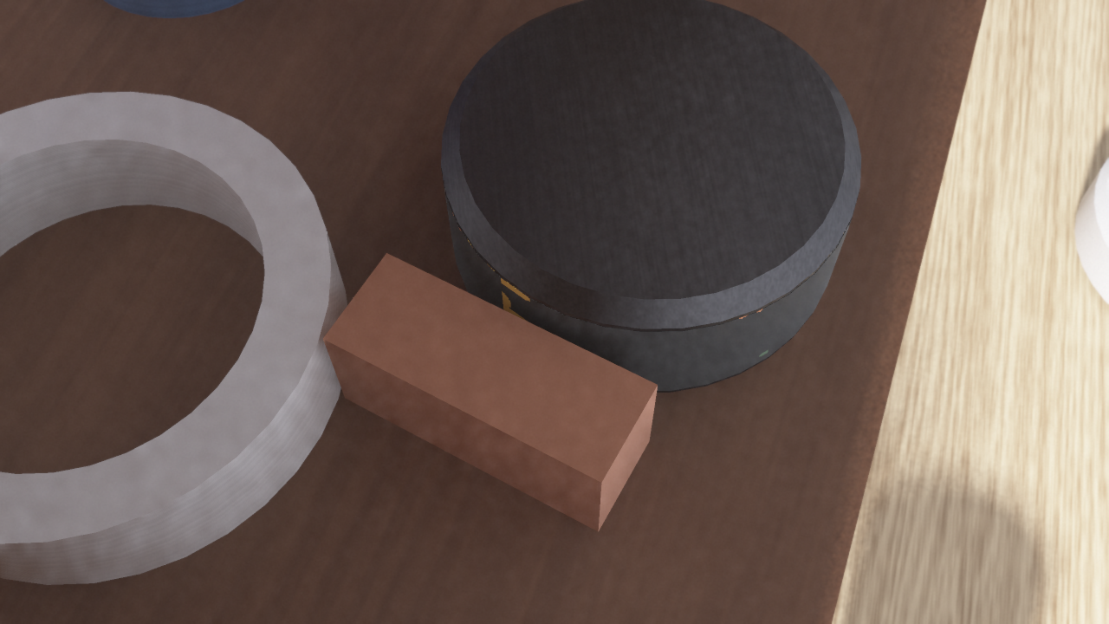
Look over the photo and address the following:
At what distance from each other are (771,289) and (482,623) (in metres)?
0.083

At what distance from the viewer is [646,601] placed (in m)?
0.226

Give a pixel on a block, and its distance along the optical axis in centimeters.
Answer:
(493, 389), 22.0 centimeters

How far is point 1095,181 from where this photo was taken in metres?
0.614

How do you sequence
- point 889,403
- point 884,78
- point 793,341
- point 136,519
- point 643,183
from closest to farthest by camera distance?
point 136,519 → point 643,183 → point 793,341 → point 884,78 → point 889,403

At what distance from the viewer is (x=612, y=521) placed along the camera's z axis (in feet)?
0.767

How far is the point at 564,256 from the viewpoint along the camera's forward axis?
22.3 centimetres

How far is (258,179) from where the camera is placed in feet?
0.808

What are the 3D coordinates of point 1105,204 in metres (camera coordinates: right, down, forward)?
(0.278, -0.054, 0.598)

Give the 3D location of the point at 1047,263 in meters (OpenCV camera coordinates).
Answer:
(0.258, -0.026, 0.622)

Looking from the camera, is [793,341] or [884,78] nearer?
[793,341]

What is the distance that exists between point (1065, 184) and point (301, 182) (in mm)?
521

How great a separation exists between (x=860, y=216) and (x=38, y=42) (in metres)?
0.206

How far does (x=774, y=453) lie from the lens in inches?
9.48

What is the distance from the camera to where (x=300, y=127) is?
11.16 inches

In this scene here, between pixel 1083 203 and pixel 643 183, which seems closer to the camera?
pixel 643 183

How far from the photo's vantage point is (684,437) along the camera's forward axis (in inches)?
9.55

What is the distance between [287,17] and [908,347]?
1.299 feet
